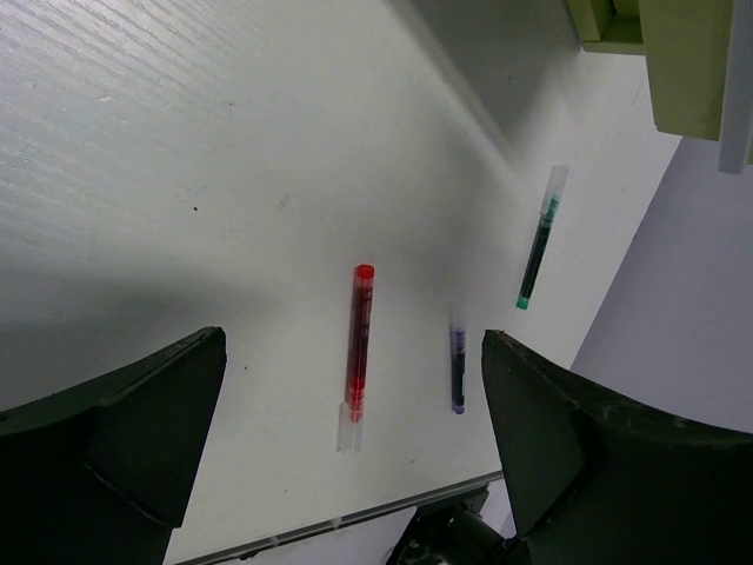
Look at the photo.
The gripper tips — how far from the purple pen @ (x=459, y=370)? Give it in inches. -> 10.8
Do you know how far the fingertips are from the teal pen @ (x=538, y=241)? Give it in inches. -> 13.0
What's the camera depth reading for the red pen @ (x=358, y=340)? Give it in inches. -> 11.1
